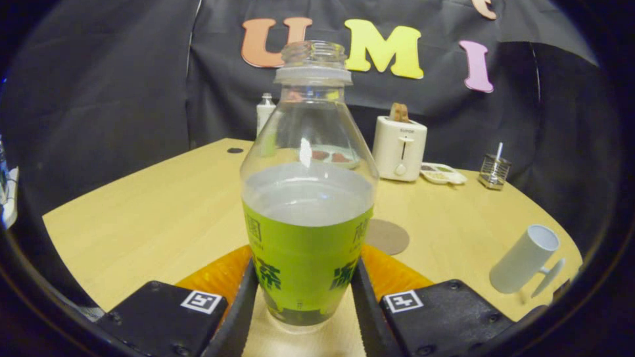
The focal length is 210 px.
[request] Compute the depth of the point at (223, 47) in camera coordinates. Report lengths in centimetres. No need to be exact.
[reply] Around 68 cm.
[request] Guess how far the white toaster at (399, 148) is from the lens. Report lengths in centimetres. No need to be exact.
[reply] Around 51 cm.
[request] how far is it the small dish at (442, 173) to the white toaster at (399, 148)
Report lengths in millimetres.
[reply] Around 218 mm.
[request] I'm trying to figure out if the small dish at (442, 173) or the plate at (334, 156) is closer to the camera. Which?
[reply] The plate.
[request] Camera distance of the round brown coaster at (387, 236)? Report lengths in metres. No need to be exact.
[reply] Around 0.31 m.
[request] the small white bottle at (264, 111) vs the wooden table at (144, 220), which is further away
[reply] The small white bottle.
